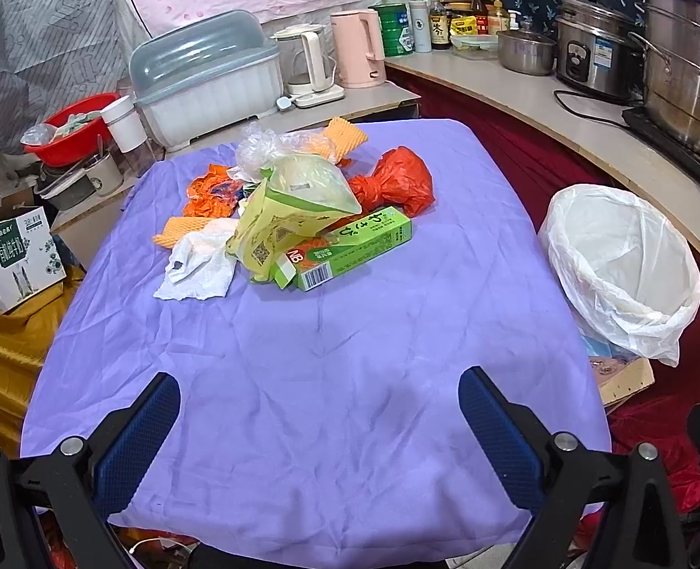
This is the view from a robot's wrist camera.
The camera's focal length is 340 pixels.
How far back from the lens is the purple-covered table near (315, 366)?
A. 12.2 in
B. 5.4 in
C. 8.2 in
D. 18.3 in
A
How far does the dish box near (210, 77) lie from the point of view of this shot?
A. 17.5 in
B. 25.9 in
C. 11.9 in
B
Estimate depth: the spot at pixel (141, 285).
A. 5.2 in
B. 15.8 in
C. 9.1 in
D. 3.0 in
B
The crumpled white tissue near (199, 263) further away than the yellow-green bag near (292, 211)?
A. Yes
B. No
A
How much further from the camera does the green carton near (351, 247) appear to be than the spot at pixel (144, 429)?
A. 18.7 in
B. 4.3 in
C. 7.1 in
D. 11.5 in
D
What's the extra depth of the spot at pixel (492, 3) beyond the red plastic bag near (393, 184)?
A. 33.6 in
B. 8.2 in
C. 4.0 in
D. 16.6 in
D
For the spot at pixel (403, 444) and the spot at pixel (403, 280), whose distance to the camera is larger?
A. the spot at pixel (403, 280)
B. the spot at pixel (403, 444)
A
Looking at this photo, what's the depth of the spot at pixel (537, 287)?
A. 13.6 in
B. 43.5 in
C. 7.6 in
D. 24.3 in
A
